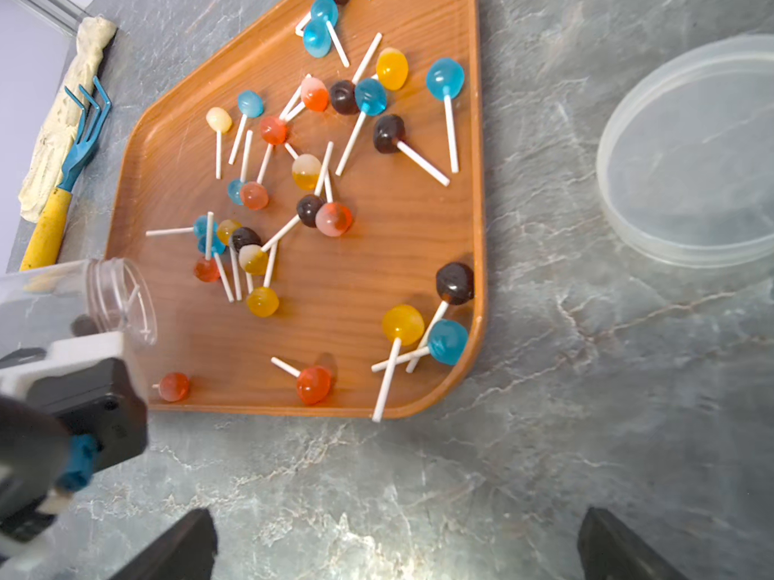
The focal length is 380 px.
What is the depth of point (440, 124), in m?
0.156
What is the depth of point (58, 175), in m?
0.450
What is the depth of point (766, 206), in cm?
9.8
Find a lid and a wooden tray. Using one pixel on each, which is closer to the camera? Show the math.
Lid: at (738, 137), depth ≈ 10.4 cm
Wooden tray: at (341, 280), depth ≈ 17.0 cm
Compare the depths: 10.4 < 17.0
Closer to the camera: lid
